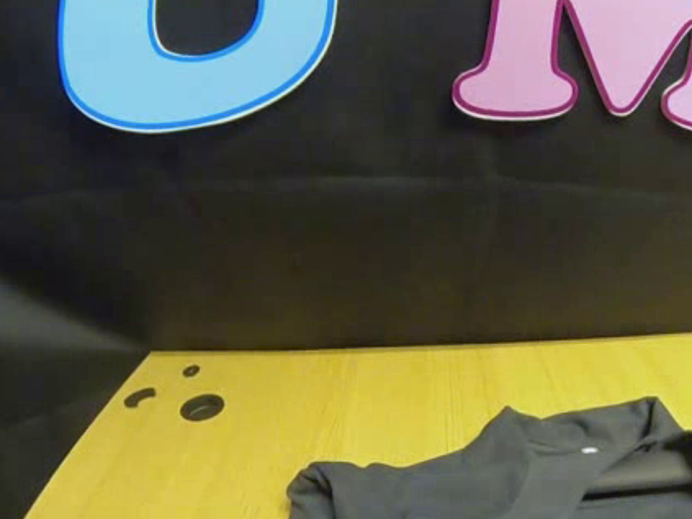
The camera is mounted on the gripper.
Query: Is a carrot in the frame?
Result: no
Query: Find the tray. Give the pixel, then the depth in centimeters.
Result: The camera can't see the tray from here.
